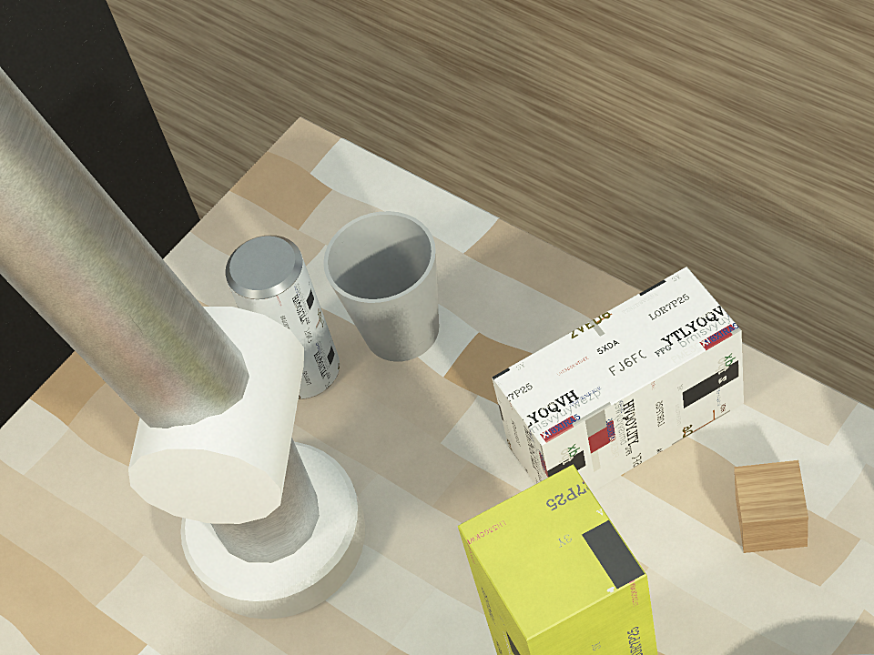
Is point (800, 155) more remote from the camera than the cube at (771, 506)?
yes

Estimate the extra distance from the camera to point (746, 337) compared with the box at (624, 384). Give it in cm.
100.3 centimetres

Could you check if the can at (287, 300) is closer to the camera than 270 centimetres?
yes

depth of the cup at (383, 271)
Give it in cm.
131.1 centimetres

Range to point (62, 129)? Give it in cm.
159.2 centimetres

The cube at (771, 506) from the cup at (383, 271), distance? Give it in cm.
33.6 centimetres

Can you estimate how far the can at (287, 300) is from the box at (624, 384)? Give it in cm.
23.1 centimetres

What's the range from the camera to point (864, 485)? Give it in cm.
119.4 centimetres

